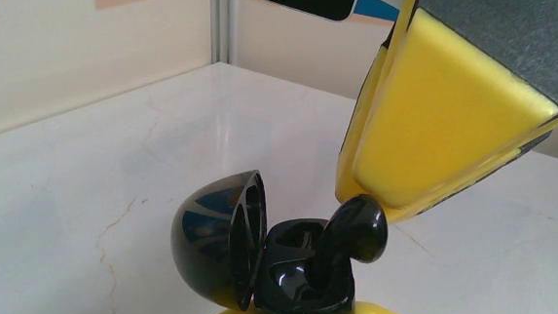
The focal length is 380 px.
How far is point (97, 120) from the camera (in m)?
0.495
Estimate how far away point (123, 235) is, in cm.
32.4
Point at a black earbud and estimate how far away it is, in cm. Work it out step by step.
Pixel: (353, 229)
Edges: (315, 254), (384, 218)
Size in the image = √((384 − 315)² + (254 − 218)²) = 78 px
Actual size ≈ 1.7 cm
Distance = focal length × actual size ÷ size in the image = 380 × 1.7 ÷ 78 = 8.3 cm
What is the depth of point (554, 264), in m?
0.355
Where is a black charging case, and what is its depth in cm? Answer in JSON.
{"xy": [303, 313], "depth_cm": 7.1}
